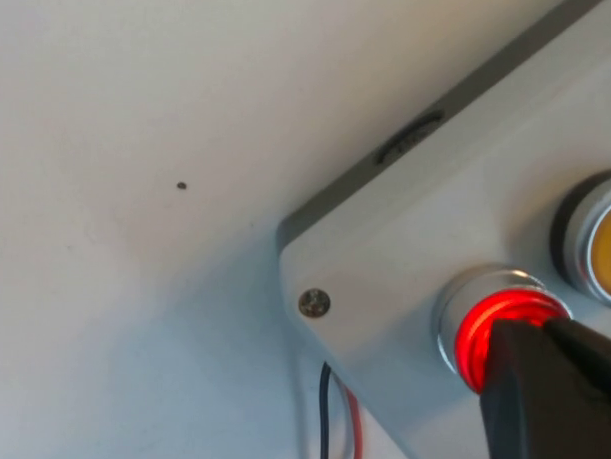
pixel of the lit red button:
(487, 320)
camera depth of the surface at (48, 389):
22.7 centimeters
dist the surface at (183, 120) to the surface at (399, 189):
9.7 centimeters
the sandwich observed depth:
No sandwich visible
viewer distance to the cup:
Can't see any cup
